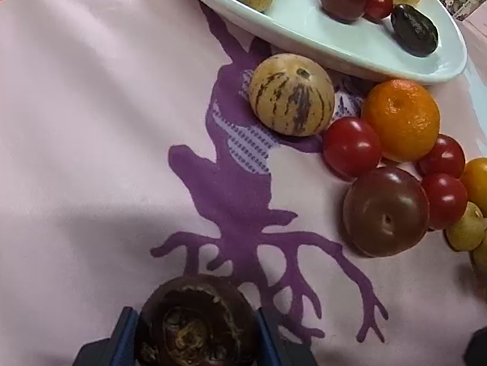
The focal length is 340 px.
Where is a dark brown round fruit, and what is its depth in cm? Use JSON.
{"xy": [197, 334], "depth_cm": 10.3}
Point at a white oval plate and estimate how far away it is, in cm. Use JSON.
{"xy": [309, 29], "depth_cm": 18.4}
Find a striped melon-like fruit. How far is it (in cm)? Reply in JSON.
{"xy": [291, 95], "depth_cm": 13.2}
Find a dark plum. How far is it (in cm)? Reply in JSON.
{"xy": [384, 210], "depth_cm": 12.1}
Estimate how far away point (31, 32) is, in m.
0.167
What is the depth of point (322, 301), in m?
0.136
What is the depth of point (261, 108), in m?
0.144
